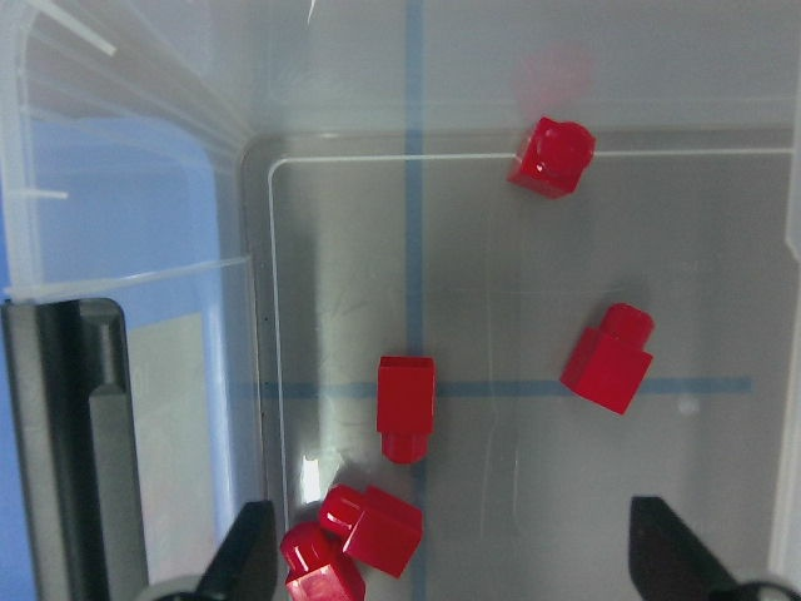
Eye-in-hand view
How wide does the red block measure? 31 mm
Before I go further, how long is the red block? 60 mm
